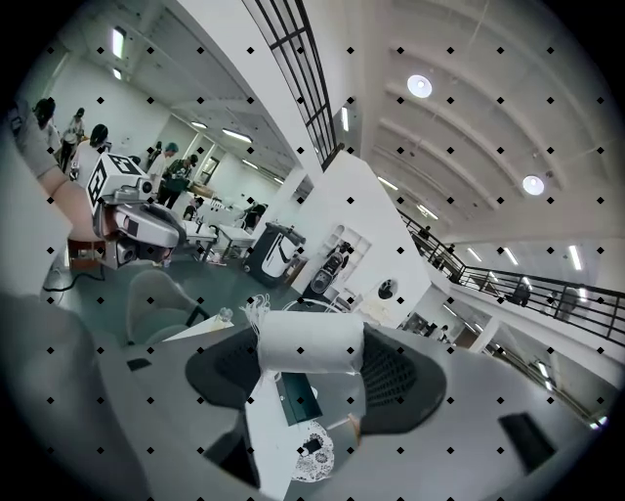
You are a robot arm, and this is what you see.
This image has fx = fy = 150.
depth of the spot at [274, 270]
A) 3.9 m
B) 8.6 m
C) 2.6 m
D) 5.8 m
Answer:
C) 2.6 m
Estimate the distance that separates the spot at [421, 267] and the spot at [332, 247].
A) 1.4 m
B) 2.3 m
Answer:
B) 2.3 m
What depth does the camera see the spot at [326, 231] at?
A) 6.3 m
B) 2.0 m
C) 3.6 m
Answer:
C) 3.6 m
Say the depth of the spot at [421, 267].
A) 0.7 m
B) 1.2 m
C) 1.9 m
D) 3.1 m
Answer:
D) 3.1 m
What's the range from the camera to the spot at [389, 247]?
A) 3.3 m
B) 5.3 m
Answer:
A) 3.3 m
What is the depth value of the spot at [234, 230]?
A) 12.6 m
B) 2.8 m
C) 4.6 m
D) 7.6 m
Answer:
B) 2.8 m
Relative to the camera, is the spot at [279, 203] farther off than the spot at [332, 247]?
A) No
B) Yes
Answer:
A) No
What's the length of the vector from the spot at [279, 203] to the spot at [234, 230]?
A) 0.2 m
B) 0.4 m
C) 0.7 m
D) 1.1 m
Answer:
D) 1.1 m
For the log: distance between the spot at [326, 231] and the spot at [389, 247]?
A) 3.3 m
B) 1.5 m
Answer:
B) 1.5 m
